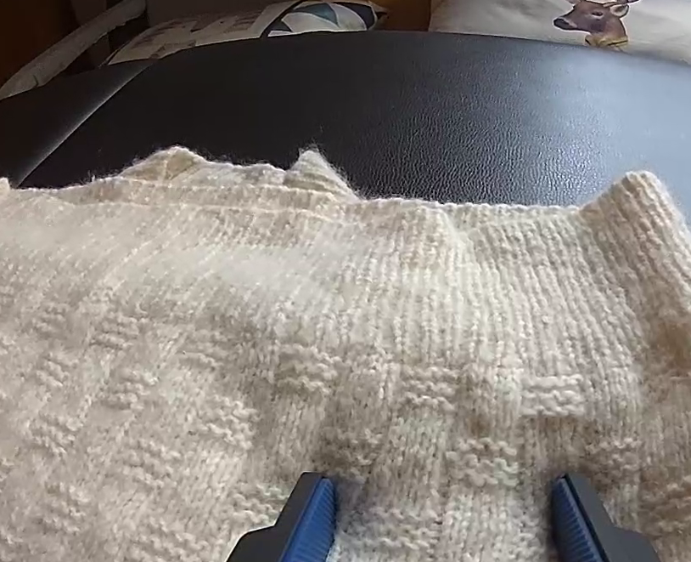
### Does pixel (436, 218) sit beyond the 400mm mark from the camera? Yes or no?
No.

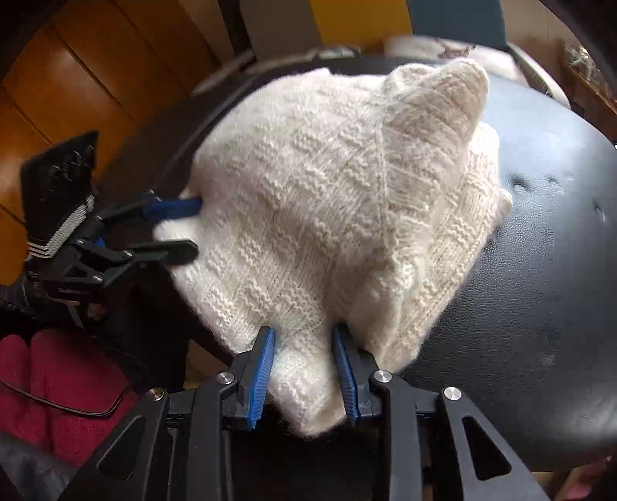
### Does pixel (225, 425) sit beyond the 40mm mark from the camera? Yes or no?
Yes.

